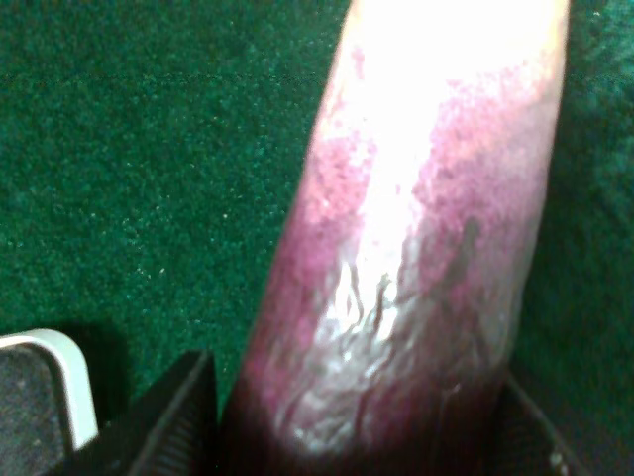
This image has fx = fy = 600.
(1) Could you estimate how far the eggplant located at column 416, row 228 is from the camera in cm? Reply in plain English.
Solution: Estimated at 8.4cm.
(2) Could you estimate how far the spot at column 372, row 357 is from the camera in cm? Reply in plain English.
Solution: Estimated at 8.3cm.
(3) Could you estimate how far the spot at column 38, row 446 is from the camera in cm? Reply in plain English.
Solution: Estimated at 17.2cm.
